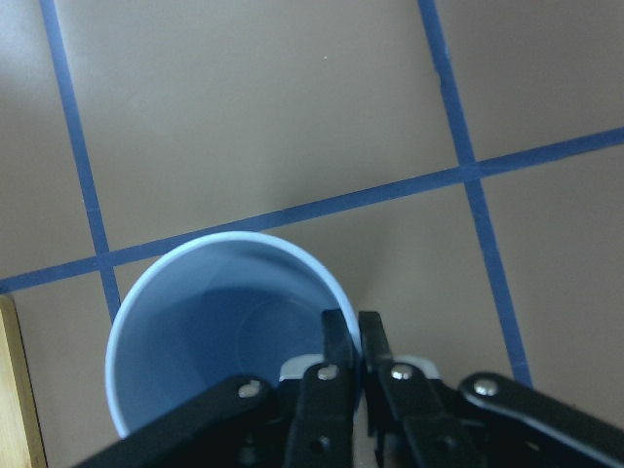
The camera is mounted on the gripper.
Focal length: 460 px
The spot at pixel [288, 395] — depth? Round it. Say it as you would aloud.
ten centimetres
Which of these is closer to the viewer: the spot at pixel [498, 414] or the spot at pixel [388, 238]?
the spot at pixel [498, 414]
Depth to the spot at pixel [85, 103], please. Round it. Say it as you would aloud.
thirty centimetres
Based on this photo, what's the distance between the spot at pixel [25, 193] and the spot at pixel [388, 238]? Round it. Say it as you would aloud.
twenty-four centimetres
